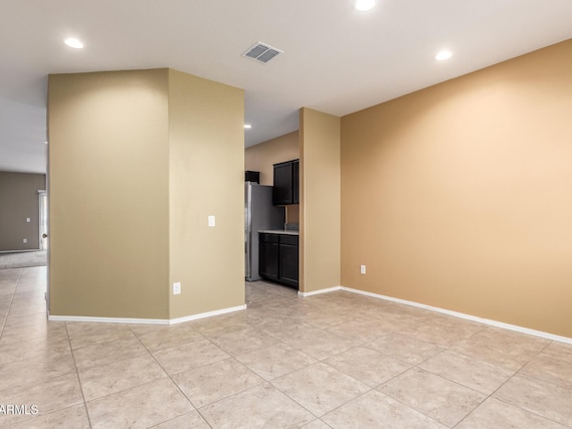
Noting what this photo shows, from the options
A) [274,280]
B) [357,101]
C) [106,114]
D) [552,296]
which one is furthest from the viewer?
[274,280]

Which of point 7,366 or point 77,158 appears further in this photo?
point 77,158

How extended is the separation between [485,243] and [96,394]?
375 cm

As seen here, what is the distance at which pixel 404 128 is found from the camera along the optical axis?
4.14 metres

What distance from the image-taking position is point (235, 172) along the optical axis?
3.89m

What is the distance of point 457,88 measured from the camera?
3.58 m

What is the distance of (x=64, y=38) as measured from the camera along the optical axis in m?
2.78

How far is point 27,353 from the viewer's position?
104 inches

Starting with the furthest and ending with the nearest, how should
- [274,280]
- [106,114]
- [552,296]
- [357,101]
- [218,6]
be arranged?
1. [274,280]
2. [357,101]
3. [106,114]
4. [552,296]
5. [218,6]

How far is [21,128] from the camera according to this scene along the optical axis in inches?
219

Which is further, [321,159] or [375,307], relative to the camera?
[321,159]

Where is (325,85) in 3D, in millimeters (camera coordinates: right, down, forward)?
(489, -1596, 3837)

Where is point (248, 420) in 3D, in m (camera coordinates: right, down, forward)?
(-0.21, 1.17, 1.75)

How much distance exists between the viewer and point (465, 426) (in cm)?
170

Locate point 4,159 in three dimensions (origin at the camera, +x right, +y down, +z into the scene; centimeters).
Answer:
(-736, -145, 817)

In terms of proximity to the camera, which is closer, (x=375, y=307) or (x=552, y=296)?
(x=552, y=296)

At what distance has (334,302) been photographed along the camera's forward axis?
419 cm

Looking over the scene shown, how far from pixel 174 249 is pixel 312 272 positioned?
207 centimetres

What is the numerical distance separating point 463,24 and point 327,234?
306 cm

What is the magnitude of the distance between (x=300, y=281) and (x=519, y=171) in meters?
2.98

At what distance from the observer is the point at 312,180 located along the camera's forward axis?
4.65m

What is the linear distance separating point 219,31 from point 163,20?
454 mm

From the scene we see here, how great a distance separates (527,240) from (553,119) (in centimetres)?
118
